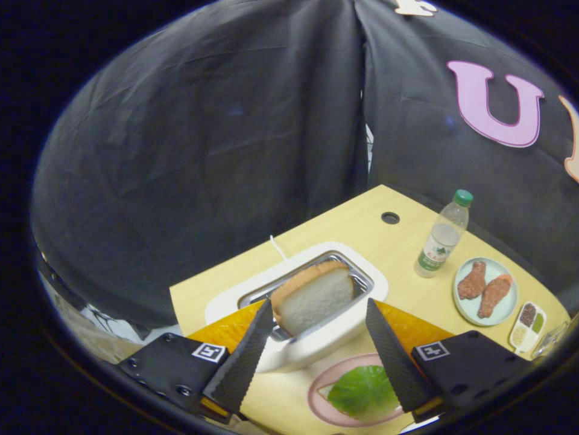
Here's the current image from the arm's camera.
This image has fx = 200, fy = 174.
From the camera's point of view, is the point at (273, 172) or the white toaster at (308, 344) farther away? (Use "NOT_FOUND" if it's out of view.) the point at (273, 172)
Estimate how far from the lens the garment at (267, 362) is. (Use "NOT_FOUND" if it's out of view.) NOT_FOUND
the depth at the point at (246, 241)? approximately 71.5 cm
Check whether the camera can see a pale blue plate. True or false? true
